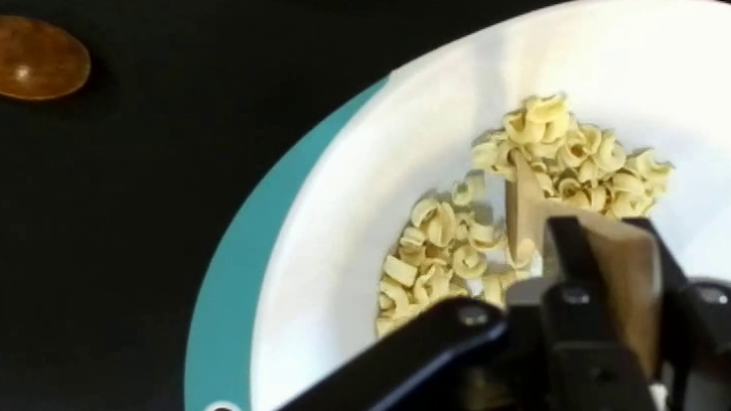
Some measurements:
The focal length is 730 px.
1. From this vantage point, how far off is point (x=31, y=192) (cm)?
41.3 cm
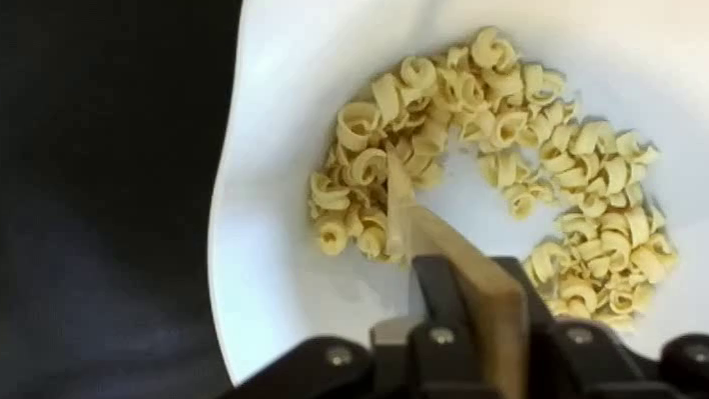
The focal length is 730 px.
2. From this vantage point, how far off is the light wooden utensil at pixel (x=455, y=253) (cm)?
16.7 cm
